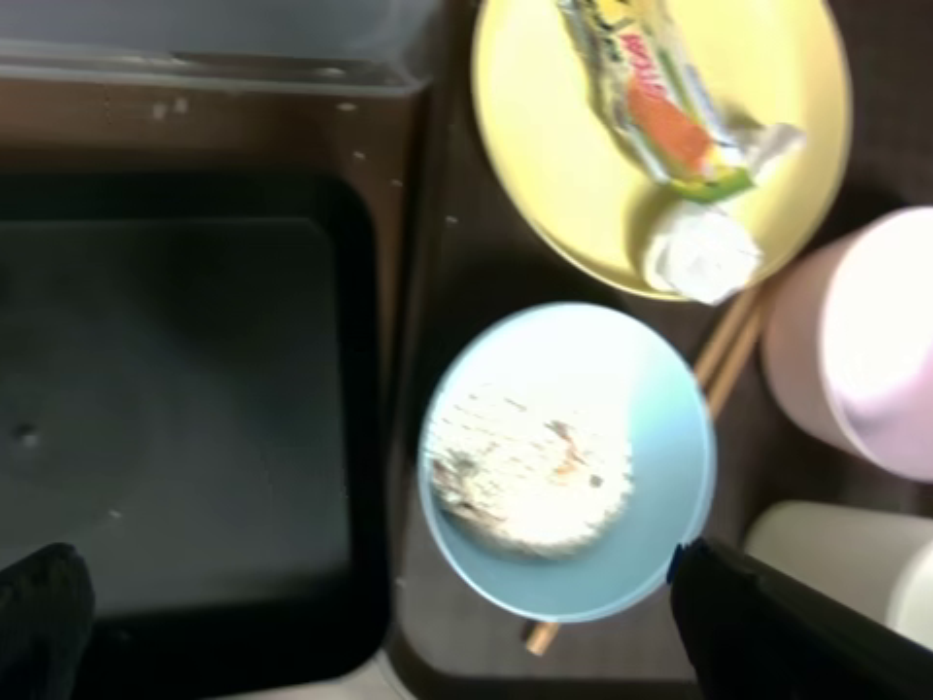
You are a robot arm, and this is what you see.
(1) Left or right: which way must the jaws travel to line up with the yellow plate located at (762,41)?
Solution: Right.
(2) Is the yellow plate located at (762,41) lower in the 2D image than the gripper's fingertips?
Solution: No.
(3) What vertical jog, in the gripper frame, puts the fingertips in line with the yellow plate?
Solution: Up by 7.4cm.
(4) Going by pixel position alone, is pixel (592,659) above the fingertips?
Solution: No.
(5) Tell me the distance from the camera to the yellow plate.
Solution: Approximately 29.9cm.
